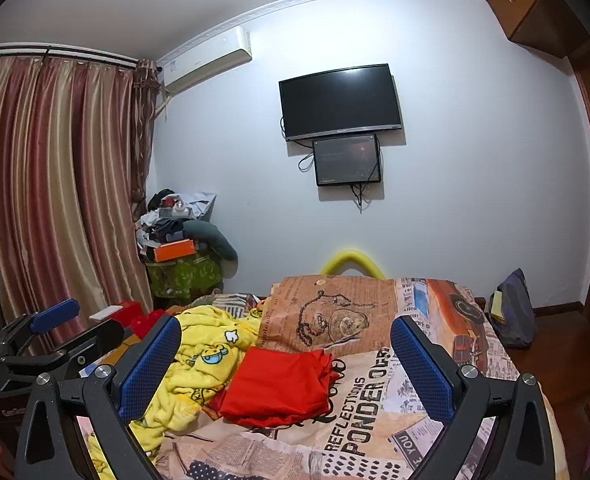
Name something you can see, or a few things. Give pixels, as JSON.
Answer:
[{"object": "dark bag", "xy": [512, 312]}]

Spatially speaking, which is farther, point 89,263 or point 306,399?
point 89,263

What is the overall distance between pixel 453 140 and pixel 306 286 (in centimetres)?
120.0

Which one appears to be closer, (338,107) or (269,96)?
(338,107)

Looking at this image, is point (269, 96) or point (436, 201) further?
point (269, 96)

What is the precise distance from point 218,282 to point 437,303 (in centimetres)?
153.6

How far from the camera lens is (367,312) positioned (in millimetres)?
733

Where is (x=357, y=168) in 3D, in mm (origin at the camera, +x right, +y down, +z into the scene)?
(351, -402, 1323)

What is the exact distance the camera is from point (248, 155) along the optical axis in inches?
62.73

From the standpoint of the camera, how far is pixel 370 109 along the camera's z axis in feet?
3.99

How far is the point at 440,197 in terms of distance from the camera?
4.118 ft

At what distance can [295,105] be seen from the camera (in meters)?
1.35

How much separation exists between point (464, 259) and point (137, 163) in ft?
7.99

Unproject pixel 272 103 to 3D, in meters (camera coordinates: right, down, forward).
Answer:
(-0.138, -0.899, 1.451)

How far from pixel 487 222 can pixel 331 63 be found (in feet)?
4.49

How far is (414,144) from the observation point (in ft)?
4.05

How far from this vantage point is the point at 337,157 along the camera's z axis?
1343 mm

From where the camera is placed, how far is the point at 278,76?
139.0 cm
